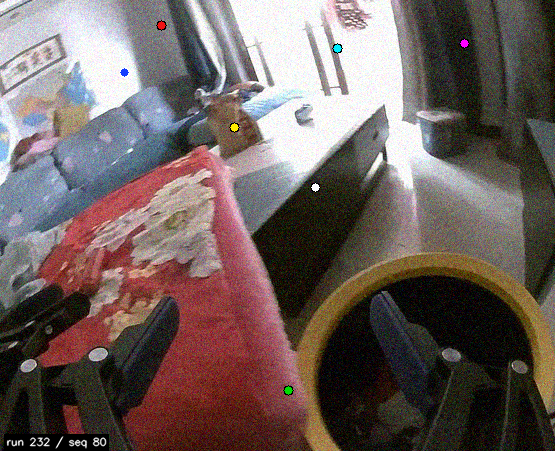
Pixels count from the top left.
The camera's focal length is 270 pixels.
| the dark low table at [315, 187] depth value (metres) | 0.80 |
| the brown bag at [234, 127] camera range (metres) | 1.06 |
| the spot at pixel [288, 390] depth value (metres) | 0.18 |
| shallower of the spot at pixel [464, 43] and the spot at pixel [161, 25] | spot at pixel [464, 43] |
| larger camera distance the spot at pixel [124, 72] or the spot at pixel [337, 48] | spot at pixel [124, 72] |
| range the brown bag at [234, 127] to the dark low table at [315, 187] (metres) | 0.48 |
